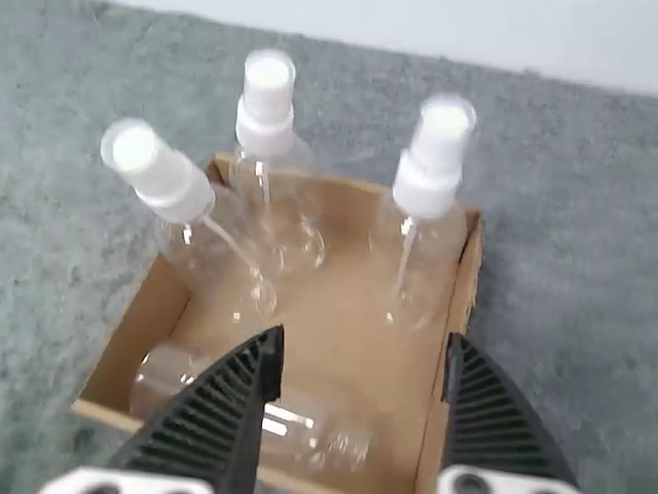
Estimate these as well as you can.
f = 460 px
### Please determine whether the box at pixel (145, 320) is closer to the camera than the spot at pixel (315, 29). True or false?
True.

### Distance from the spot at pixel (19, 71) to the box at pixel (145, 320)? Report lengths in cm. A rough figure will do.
31 cm.

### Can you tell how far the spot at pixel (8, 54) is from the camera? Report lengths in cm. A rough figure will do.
43 cm.

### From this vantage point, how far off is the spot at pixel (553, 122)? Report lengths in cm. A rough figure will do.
35 cm.

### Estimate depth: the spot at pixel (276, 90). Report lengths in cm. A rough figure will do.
16 cm.

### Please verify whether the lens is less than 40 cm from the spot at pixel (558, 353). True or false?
True.

